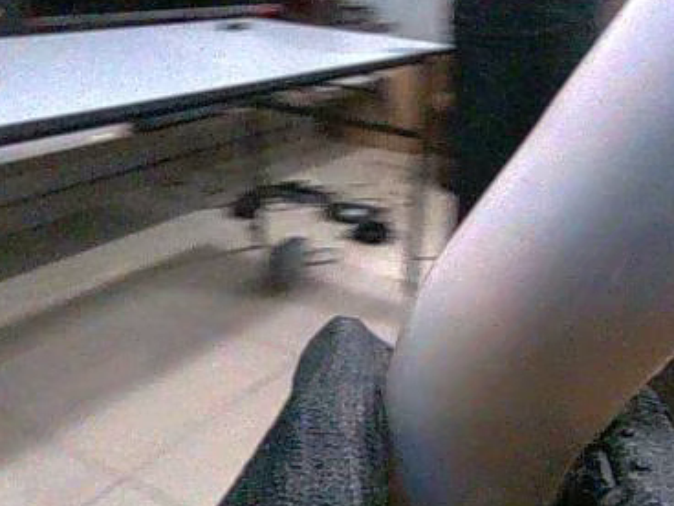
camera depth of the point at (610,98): 6.1 centimeters
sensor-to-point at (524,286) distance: 6.4 centimeters
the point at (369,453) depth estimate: 6.9 centimeters
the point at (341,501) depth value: 5.9 centimeters
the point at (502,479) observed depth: 6.8 centimeters
